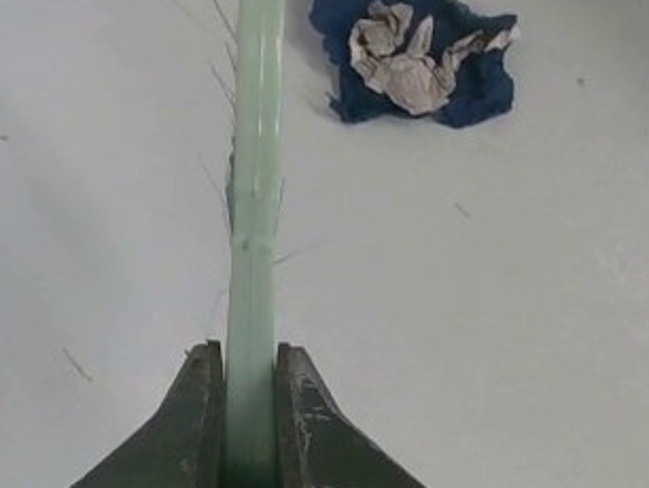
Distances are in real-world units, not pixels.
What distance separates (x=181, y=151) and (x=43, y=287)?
0.114 meters

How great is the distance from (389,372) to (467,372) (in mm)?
44

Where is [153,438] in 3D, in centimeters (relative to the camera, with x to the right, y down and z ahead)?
(-2.1, 2.4, 10.1)

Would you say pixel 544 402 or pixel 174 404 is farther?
pixel 544 402

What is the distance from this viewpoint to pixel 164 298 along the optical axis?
1.560 ft

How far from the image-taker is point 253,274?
154 millimetres

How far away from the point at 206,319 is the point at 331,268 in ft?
0.255

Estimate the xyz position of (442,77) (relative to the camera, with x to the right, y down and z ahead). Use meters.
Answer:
(0.066, -0.094, 0.476)

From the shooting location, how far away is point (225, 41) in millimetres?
502

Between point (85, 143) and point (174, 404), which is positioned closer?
point (174, 404)

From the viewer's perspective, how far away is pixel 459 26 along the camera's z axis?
49.2 cm

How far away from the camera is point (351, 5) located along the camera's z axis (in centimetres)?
48.5

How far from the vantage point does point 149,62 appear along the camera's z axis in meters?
0.500

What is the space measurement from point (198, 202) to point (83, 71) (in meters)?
0.110

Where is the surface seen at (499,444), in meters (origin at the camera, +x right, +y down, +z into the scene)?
(0.095, 0.110, 0.463)

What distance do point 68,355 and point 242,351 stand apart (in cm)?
35.9

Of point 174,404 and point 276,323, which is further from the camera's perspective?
point 276,323

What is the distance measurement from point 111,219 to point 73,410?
113 millimetres

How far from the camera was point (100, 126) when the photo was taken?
1.618ft

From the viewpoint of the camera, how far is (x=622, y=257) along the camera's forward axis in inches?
18.92

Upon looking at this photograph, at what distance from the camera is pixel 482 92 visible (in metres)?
0.488
